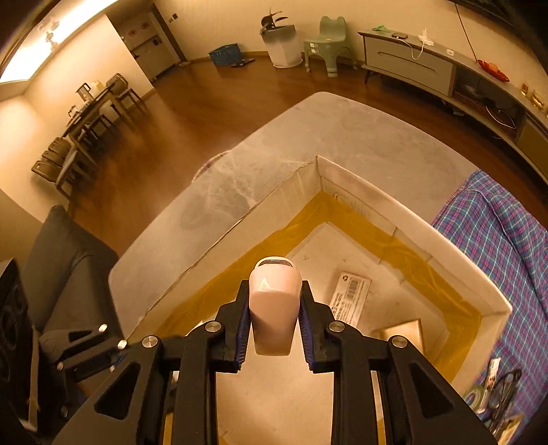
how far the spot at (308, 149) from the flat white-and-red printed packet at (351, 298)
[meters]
~0.261 m

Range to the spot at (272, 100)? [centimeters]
~133.3 cm

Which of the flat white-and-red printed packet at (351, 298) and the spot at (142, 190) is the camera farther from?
The spot at (142, 190)

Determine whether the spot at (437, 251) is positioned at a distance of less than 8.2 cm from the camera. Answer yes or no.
No

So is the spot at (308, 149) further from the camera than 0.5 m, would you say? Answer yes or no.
No

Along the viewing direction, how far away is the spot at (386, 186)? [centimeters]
~27.9 cm

